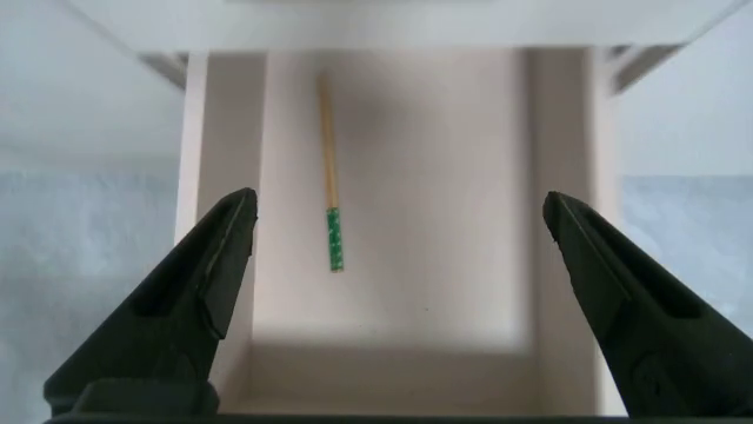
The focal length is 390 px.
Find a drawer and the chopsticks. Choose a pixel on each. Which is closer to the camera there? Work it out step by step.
Drawer: at (224, 177), depth: about 36.3 cm
Chopsticks: at (332, 177), depth: about 44.7 cm
Compare the depths: 36.3 < 44.7
Closer: drawer
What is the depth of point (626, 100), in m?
0.390
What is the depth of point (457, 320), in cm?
42.1
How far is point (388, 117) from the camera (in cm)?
45.6
